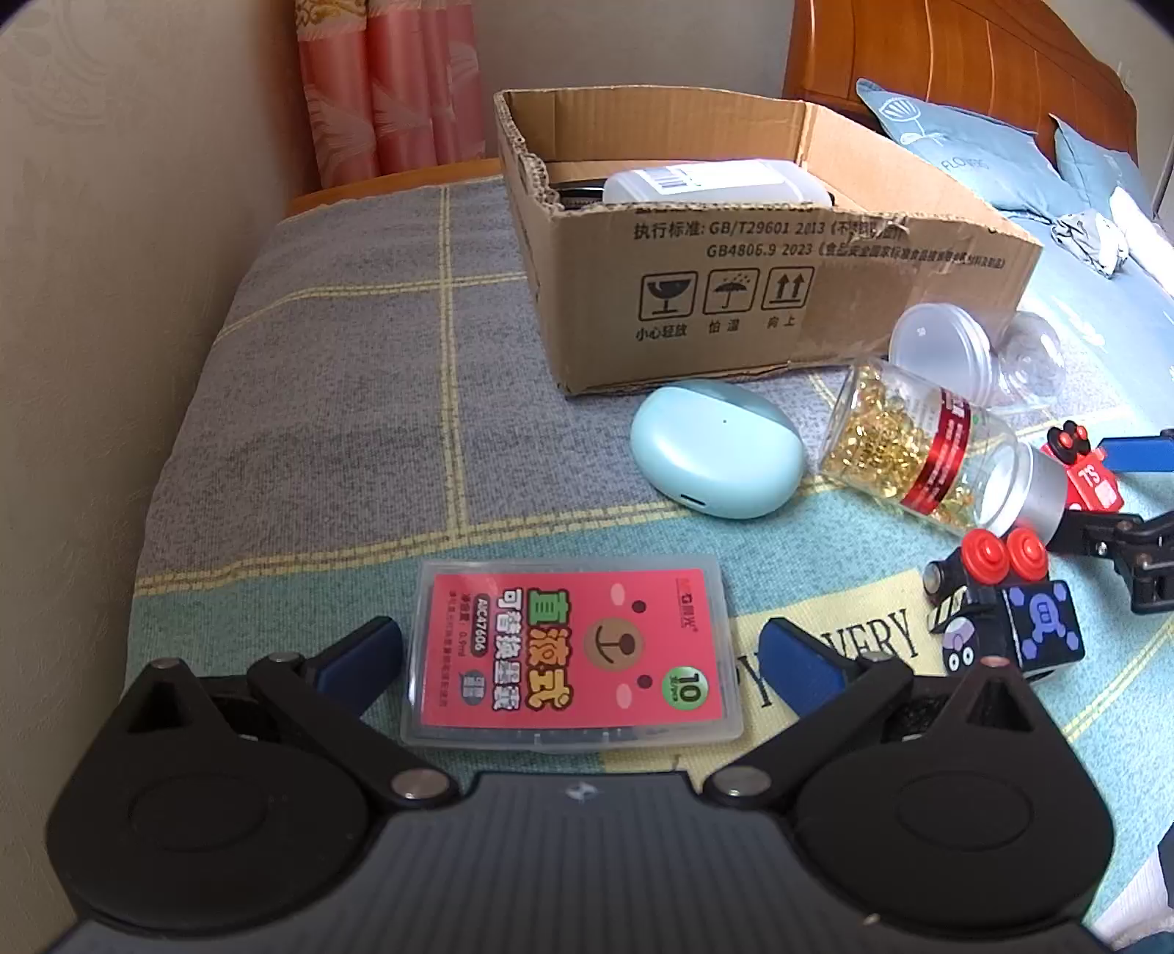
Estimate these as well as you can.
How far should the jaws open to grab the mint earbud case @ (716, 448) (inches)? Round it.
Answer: 2 in
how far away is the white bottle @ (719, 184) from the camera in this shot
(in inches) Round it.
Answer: 7 in
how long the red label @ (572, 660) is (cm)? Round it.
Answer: 8 cm
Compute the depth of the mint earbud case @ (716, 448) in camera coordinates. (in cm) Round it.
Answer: 17 cm
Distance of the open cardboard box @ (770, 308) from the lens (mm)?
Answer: 187 mm
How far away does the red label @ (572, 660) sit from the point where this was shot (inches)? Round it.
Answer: 5 in
